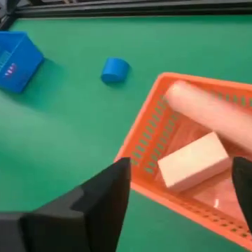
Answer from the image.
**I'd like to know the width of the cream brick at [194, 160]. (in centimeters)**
About 3.3cm.

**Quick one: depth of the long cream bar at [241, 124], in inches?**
About 7.5in.

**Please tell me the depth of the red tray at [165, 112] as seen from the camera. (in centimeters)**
About 23.0cm.

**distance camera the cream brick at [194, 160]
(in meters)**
About 0.195m.

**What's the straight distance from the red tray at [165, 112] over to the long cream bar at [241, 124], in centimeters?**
About 7.6cm.

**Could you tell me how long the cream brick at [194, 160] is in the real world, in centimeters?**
About 5.9cm.

